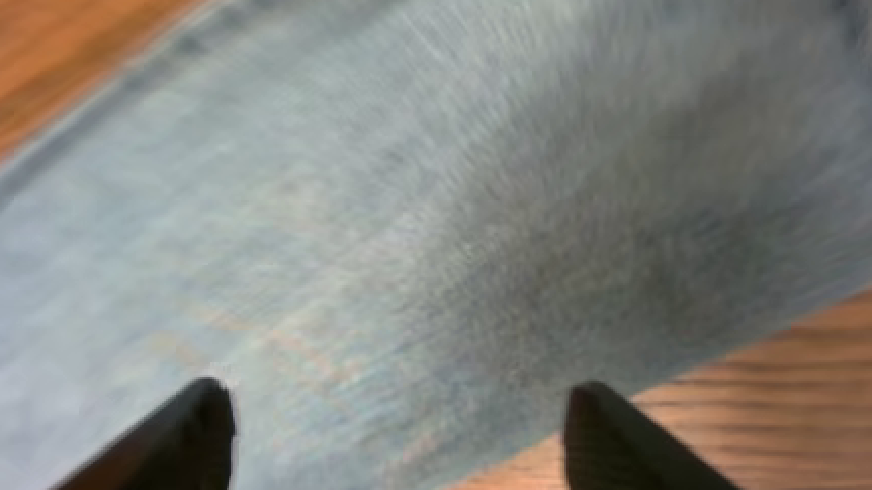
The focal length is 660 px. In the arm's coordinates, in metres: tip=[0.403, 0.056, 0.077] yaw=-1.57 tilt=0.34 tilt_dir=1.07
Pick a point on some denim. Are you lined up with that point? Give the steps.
Denim: at (527, 146)
Where the gripper would land: (501, 212)
Offset right in the image ≈ 0.006 m
Offset up in the image ≈ 0.019 m
Image right, in the arm's axes = (cos(yaw), sin(yaw)) = (cos(-1.57), sin(-1.57)) = (0.001, -1.000)
Image up, in the arm's axes = (-sin(yaw), cos(yaw)) = (1.000, 0.001)
Move = offset right × image right + offset up × image up = 0.006 × (0.001, -1.000) + 0.019 × (1.000, 0.001) = (0.019, -0.006) m
New position = tip + move = (0.403, 0.056) + (0.019, -0.006) = (0.422, 0.050) m
Length of the move = √(0.019² + (-0.006)²) = 0.01992 m
Lined up (within 0.02 m)? 0.01992 < 0.02, so yes
